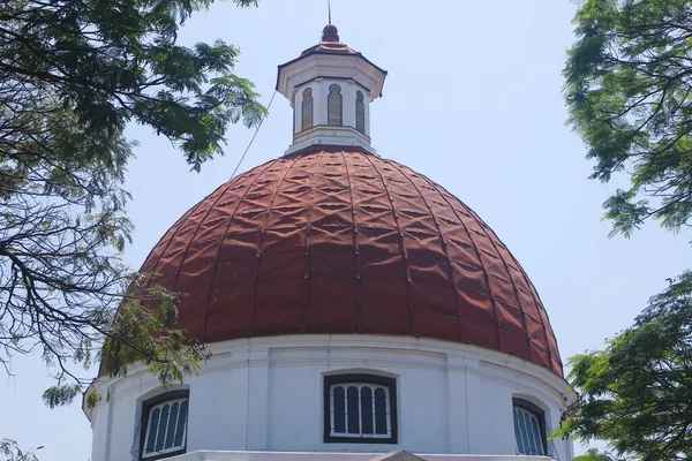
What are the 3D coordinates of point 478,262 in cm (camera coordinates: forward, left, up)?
(2639, -285, -69)

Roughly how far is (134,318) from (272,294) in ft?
30.4

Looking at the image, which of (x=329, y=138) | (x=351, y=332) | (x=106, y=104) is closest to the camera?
(x=106, y=104)

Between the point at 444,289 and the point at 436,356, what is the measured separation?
1.51 m

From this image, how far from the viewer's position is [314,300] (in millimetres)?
24266

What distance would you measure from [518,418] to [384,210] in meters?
5.28

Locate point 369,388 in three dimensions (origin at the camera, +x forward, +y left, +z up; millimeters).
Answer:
(23984, -464, -3115)

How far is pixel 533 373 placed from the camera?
2556 cm

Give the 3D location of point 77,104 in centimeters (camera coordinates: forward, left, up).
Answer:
(1373, 302, 142)

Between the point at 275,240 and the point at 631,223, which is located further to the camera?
the point at 275,240

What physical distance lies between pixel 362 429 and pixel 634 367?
9006 millimetres

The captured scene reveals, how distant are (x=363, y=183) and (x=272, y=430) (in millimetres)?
6602

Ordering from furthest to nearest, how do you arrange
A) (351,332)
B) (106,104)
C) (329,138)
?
(329,138), (351,332), (106,104)

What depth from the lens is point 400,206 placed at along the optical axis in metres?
26.9

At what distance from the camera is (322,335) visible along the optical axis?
23797mm

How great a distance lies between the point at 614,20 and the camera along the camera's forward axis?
15766 mm

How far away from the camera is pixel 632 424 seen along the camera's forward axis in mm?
15508

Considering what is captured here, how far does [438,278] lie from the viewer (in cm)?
2522

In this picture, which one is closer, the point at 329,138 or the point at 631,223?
the point at 631,223

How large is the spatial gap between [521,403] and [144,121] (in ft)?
44.9

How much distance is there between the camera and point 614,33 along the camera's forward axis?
15.8 meters

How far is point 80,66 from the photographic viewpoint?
44.9 ft

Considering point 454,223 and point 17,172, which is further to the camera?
point 454,223
